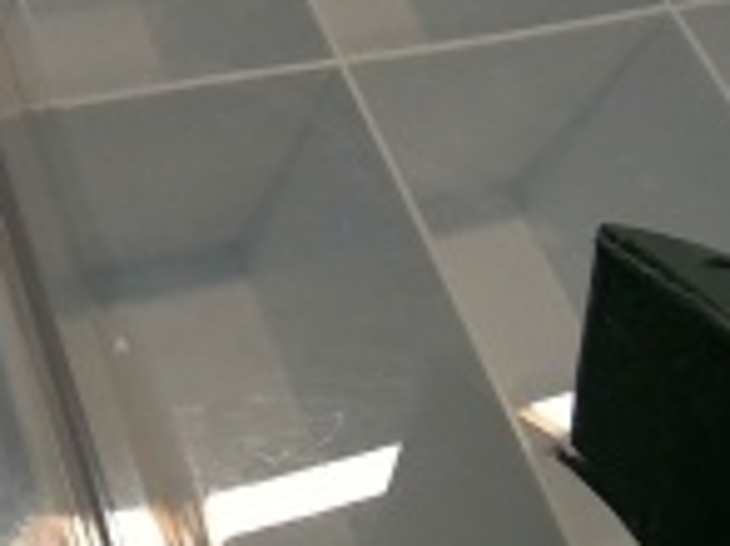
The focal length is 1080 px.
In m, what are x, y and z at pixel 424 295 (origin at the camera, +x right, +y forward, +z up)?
(0.007, 0.150, -0.003)

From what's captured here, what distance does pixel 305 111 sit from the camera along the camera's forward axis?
0.162 m

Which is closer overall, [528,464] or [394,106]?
[528,464]

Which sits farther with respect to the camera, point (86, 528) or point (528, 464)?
point (528, 464)

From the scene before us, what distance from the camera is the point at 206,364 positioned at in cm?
17.6

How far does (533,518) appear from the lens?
0.139 m

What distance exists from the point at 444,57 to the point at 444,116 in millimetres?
18

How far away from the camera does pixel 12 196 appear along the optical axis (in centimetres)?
9.8

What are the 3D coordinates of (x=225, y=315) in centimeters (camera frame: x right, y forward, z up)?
(-2.3, 17.8, -0.7)

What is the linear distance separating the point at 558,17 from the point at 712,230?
4.4 cm

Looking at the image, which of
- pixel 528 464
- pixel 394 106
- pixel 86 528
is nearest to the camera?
pixel 86 528

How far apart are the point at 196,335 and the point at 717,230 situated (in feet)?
0.280

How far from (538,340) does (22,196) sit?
0.433 feet

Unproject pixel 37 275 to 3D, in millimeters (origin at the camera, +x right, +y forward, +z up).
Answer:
(-30, 95, 0)

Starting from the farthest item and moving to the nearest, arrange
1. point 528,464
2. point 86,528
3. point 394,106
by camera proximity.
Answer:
point 394,106 → point 528,464 → point 86,528

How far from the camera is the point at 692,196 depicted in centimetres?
19.1

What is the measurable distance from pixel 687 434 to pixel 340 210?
7.3cm

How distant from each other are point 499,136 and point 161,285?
66 millimetres

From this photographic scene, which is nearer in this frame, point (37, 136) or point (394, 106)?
point (37, 136)

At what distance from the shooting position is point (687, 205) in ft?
0.631

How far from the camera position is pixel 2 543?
0.091m

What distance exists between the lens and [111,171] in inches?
6.07

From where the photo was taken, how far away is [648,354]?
0.102 m
